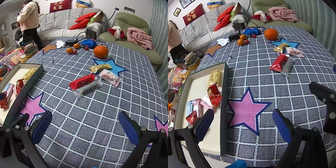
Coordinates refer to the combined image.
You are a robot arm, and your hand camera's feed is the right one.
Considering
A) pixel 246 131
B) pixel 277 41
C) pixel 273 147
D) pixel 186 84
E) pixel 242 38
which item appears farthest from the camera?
pixel 242 38

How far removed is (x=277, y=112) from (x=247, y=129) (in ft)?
0.33

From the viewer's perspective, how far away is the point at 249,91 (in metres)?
0.22

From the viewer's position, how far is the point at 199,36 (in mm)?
1342

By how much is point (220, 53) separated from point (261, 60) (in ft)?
0.74

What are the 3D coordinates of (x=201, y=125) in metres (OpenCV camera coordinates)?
(-0.053, 0.044, 0.064)

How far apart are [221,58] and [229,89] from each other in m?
0.19

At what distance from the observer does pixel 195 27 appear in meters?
1.19

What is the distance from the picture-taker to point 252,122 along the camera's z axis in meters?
0.17

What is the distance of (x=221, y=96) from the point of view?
177mm

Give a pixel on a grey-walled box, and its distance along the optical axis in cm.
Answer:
[225, 98], 19.8 cm

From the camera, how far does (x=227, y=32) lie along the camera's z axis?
3.210 feet

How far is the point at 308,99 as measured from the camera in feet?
0.57

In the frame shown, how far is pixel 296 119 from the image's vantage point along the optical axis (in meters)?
0.15

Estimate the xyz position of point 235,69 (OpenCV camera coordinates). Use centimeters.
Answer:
(-5.9, -5.1, 27.8)

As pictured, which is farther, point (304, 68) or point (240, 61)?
point (240, 61)

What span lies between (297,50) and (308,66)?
0.08 metres

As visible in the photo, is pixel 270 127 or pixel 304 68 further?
pixel 304 68
